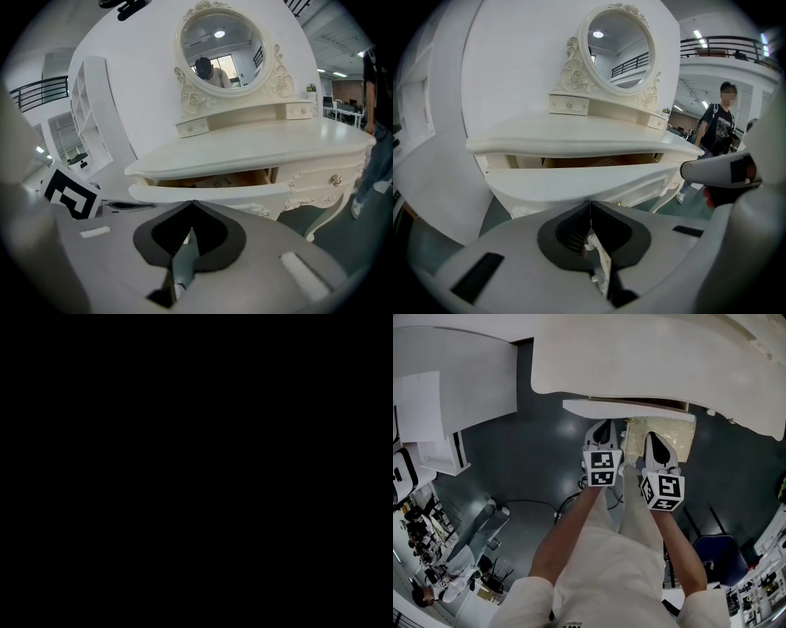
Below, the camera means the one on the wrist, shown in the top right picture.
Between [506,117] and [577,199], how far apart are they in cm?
62.7

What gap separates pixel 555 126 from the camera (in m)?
0.19

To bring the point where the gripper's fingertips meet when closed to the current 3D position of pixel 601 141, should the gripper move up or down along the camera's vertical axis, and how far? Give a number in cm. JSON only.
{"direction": "up", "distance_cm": 7.9}

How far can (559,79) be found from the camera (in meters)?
0.38

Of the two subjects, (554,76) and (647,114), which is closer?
(554,76)

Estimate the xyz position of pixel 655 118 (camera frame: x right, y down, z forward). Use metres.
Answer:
(0.409, -0.239, 0.482)

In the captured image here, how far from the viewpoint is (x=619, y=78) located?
3677 millimetres

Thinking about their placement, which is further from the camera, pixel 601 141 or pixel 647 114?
pixel 647 114

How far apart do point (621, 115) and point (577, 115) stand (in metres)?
0.32

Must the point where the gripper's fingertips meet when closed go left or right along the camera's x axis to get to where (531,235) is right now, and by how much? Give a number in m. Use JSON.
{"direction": "left", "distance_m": 0.046}

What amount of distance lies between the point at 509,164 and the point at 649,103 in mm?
798

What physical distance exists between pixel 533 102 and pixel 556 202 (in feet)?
1.77

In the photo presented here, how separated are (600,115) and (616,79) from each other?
5.17m

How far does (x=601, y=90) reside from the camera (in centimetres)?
44.5

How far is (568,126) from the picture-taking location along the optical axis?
0.648 feet

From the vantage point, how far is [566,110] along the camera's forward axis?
0.36 metres

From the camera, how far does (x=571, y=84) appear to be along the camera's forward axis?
0.39m

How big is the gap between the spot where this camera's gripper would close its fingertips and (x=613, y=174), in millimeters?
43

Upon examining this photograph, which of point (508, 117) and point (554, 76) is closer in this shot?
point (554, 76)

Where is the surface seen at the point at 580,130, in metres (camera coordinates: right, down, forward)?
(-0.019, -0.054, 0.182)

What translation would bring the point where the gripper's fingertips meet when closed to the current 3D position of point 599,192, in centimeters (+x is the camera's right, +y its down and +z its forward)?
(0.3, -0.9, 0.1)

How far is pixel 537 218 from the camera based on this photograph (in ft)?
0.20

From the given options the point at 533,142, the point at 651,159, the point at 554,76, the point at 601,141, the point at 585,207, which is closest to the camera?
the point at 585,207

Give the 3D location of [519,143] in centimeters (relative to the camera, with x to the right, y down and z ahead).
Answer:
(-10.2, -2.0, 11.6)

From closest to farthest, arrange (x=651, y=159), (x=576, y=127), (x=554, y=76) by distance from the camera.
(x=576, y=127)
(x=651, y=159)
(x=554, y=76)

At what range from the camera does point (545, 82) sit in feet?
1.23

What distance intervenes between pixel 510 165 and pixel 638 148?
273mm
